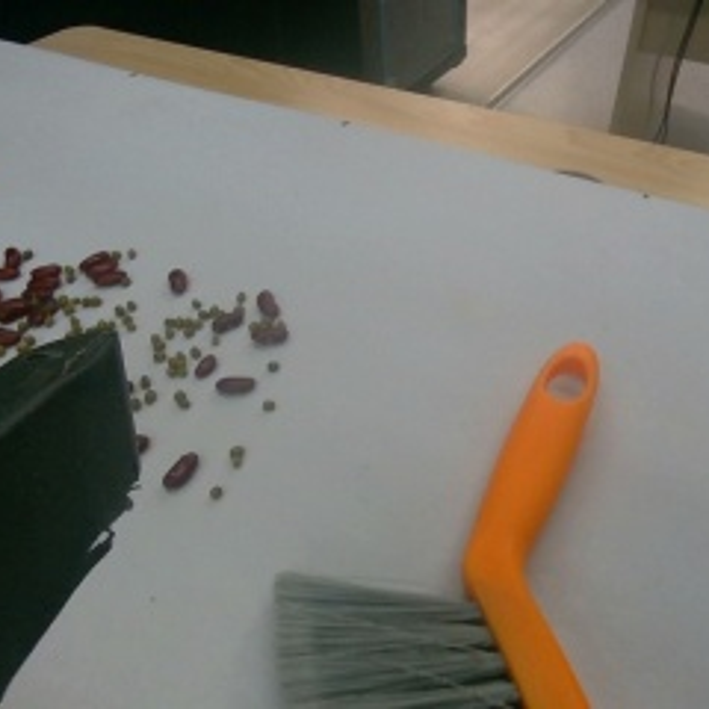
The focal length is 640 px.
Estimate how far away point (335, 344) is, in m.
0.287
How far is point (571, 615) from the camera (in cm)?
19.9
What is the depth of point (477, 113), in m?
0.480
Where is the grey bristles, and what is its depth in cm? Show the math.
Location: (385, 651)
Edges: (276, 641), (491, 641)
Size in the image = 491 - 276 = 215 px
Actual size: about 6.5 cm
Distance from the camera = focal length * actual size / size in the image = 640 * 6.5 / 215 = 19.3 cm
